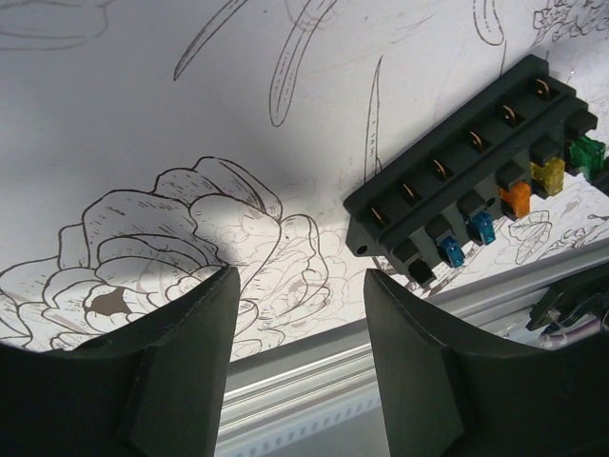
**Question:** Determine the left-right offset of the small green fuse located at <586, 151> from the fingertips. Answer in mm.
**Answer:** right by 110

**Question:** What's the camera's distance to the small green fuse located at <586, 151>? Answer in mm. Just the number.
**Answer:** 136

